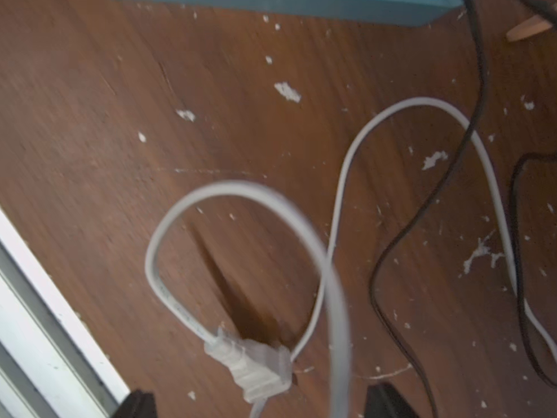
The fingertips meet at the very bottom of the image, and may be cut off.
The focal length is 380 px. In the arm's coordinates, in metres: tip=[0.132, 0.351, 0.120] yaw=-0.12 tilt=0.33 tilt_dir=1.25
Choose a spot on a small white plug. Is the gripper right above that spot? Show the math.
Small white plug: pixel (252, 370)
Where the gripper would land: (228, 271)
Gap right in the image ≈ 0.011 m
Gap up in the image ≈ -0.043 m
Image right, in the arm's axes = (cos(yaw), sin(yaw)) = (cos(-0.12), sin(-0.12)) = (0.993, -0.120)
Image up, in the arm's axes = (-sin(yaw), cos(yaw)) = (0.120, 0.993)
Move = gap right × image right + gap up × image up = 0.011 × (0.993, -0.120) + (-0.043) × (0.120, 0.993) = (0.006, -0.044) m
Goal = tip + move = (0.132, 0.351) + (0.006, -0.044) = (0.138, 0.307) m
Distance to move = √(0.006² + (-0.044)²) = 0.044 m
Lined up (within 0.02 m)? 0.044 ≥ 0.02, so no
